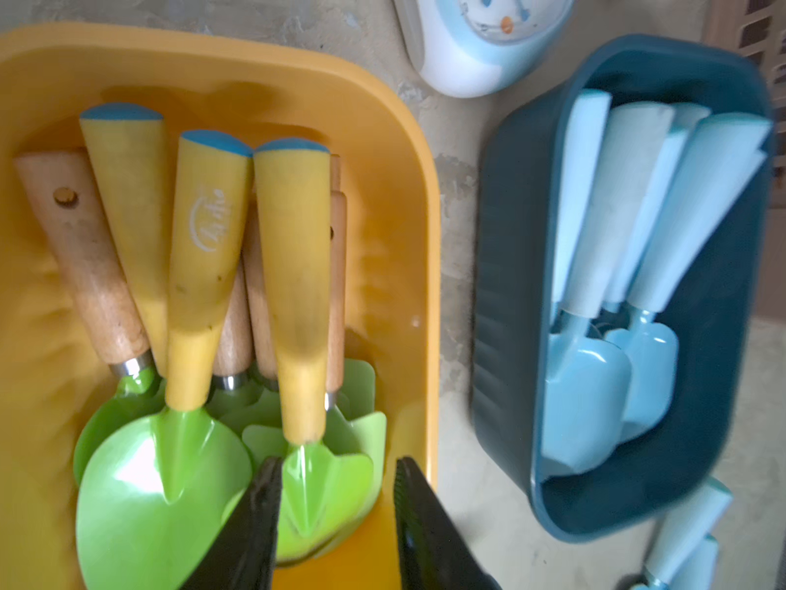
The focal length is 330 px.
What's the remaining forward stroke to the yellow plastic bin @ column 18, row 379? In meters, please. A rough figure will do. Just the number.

0.03

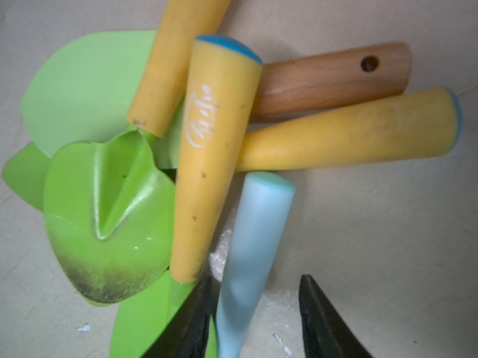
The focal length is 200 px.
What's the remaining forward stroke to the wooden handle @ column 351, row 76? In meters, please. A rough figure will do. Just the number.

0.03

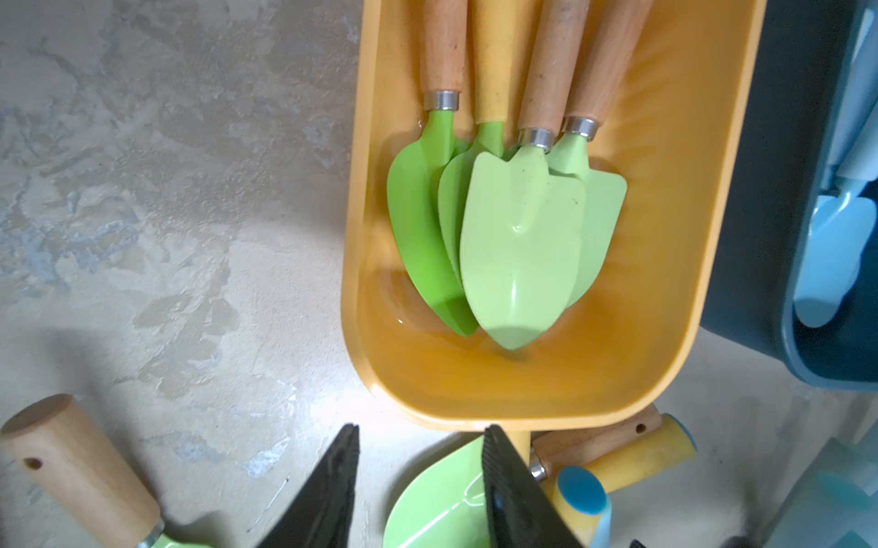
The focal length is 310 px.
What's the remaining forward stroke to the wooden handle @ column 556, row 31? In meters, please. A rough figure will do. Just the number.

0.12

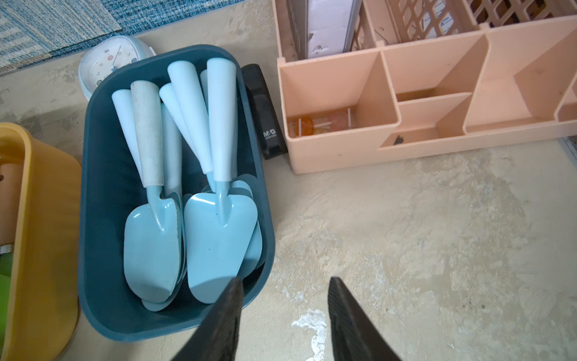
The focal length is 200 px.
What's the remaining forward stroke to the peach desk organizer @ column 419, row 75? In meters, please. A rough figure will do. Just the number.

0.15

